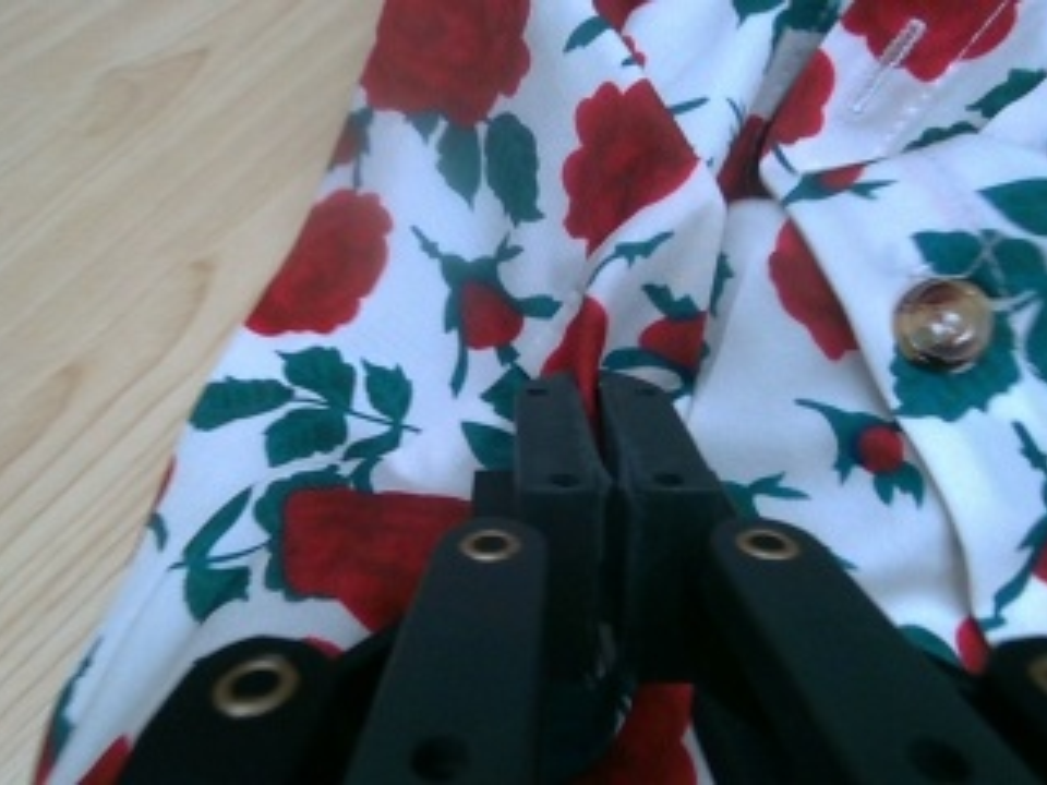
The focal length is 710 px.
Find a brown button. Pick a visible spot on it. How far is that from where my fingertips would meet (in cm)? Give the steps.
Where the fingertips would meet: at (575, 441), depth ≈ 11.4 cm
Brown button: at (943, 322), depth ≈ 10.2 cm
Forward = object depth - fingertip depth = 10.2 - 11.4 = -1.2 cm
Right of the fingertips ≈ 5.2 cm
Down from the fingertips ≈ -1.8 cm
Total distance = sqrt(forward^2 + right^2 + down^2) = sqrt((-1.2)^2 + 5.2^2 + (-1.8)^2) = 5.6 cm
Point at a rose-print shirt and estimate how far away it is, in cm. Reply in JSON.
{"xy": [508, 246], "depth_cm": 13.3}
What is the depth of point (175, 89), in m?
0.182
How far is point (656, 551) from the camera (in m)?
0.075
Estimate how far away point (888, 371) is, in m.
0.101
